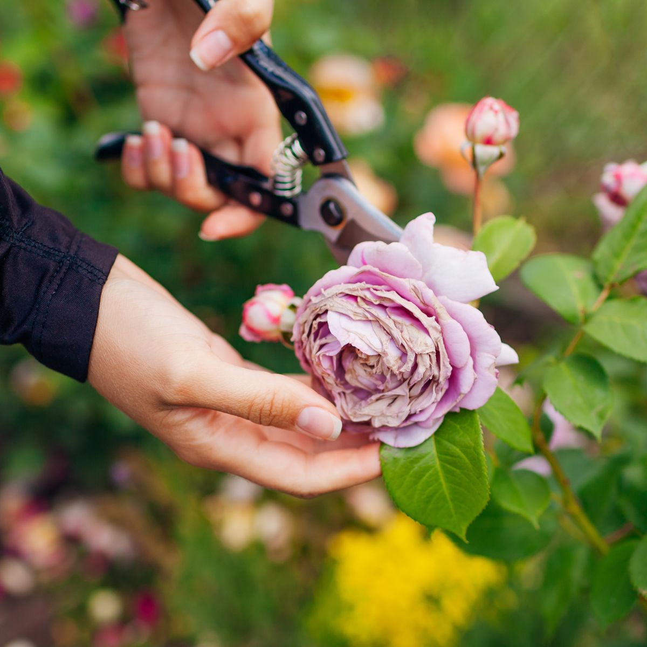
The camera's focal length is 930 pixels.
**Does the shear spring or the spot at 204,395 sit farther from the camera?**
Looks like the shear spring.

**I need the actual distance from the black shear handle at pixel 222,180 to the shear spring at pixel 288,167, not the on-screen one. Report lengths in mm.**
I'd say 51 mm.

**Is the black shear handle at pixel 222,180 farther from the camera than the spot at 581,272? True or false?**
true

**Distance of the spot at 386,365 from the lens in mm?**
Roughly 275 mm from the viewpoint.

**Guess how far the spot at 342,335 is from the lens. Report lengths in mm.**
270 mm, roughly.

**Estimate the real-world distance between the spot at 581,272 and the spot at 342,335. Report lengths in mm.**
Best guess: 97 mm.

